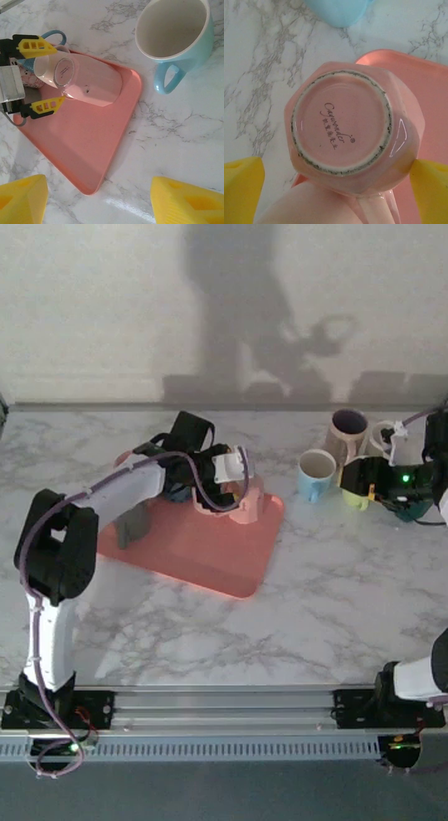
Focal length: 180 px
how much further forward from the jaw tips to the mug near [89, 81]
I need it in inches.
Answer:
8.7
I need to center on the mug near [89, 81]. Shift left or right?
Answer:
left
